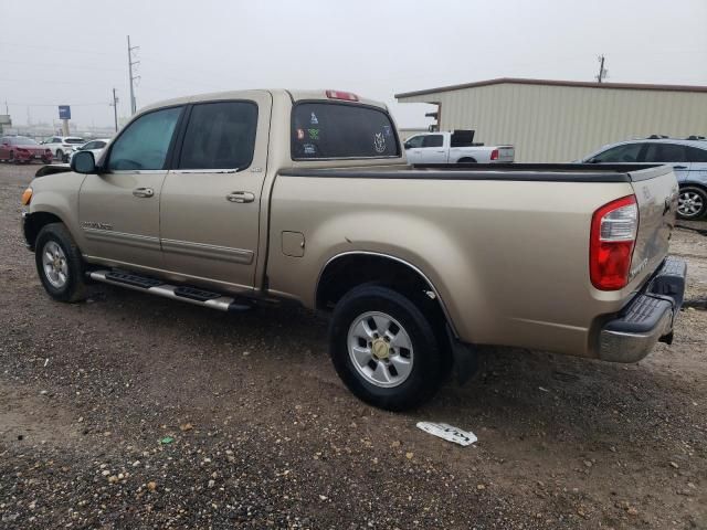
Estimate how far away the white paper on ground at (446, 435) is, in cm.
318.4
